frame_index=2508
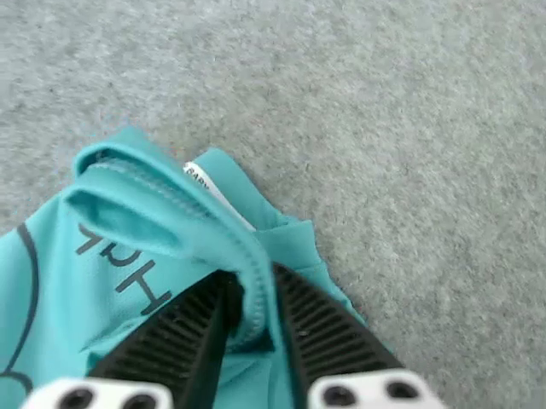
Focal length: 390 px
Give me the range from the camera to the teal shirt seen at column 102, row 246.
approx. 0.155 m
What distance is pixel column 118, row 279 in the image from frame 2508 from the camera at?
approx. 0.153 m
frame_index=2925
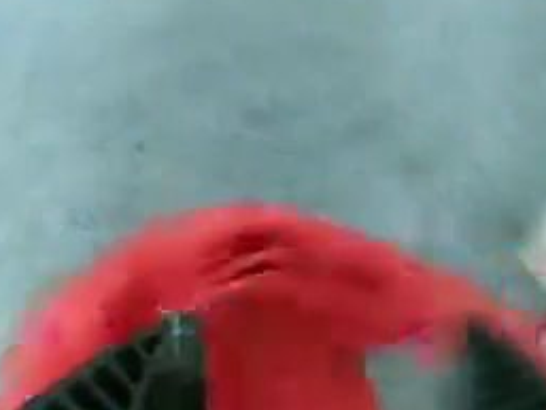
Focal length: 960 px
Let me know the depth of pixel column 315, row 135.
approx. 0.344 m
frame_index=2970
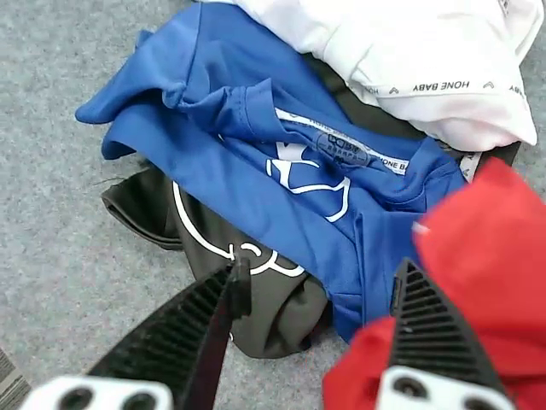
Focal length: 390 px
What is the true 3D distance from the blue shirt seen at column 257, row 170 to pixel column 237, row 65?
approx. 0.073 m
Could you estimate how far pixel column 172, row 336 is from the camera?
approx. 0.092 m
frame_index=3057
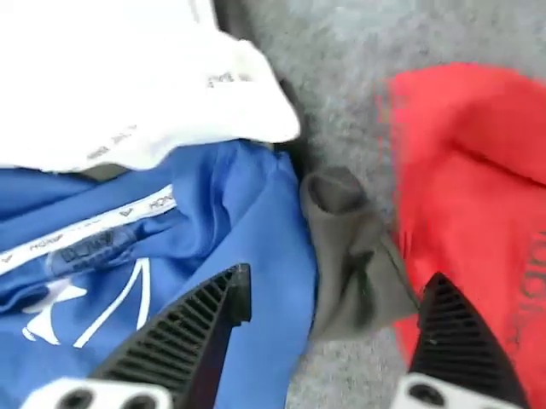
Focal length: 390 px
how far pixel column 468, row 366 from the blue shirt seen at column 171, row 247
approx. 0.129 m
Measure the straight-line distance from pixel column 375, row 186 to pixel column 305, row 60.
approx. 0.063 m
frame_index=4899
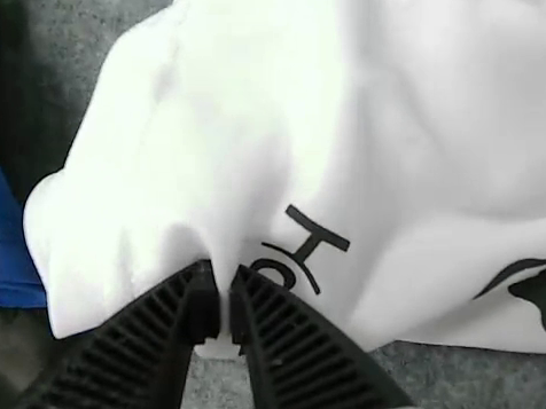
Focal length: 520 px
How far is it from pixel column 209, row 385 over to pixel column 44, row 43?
approx. 0.119 m
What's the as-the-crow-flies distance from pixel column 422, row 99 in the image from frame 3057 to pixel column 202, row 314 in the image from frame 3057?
approx. 0.125 m
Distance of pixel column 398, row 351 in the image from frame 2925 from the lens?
approx. 0.324 m
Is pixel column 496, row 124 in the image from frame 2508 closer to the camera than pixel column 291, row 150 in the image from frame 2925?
yes
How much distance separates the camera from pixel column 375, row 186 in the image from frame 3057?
approx. 0.177 m
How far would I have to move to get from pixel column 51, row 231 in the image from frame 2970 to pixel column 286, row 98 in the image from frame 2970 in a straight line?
approx. 0.180 m
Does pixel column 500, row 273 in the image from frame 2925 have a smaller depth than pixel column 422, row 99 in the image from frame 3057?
no
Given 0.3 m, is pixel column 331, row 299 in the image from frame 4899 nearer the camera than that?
yes
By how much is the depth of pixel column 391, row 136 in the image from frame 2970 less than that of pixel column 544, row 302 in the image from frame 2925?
0.078 m
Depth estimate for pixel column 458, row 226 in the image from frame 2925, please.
approx. 0.335 m
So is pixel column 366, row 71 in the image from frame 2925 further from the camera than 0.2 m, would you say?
yes
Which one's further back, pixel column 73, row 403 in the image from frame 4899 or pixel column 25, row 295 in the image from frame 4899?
pixel column 25, row 295 in the image from frame 4899
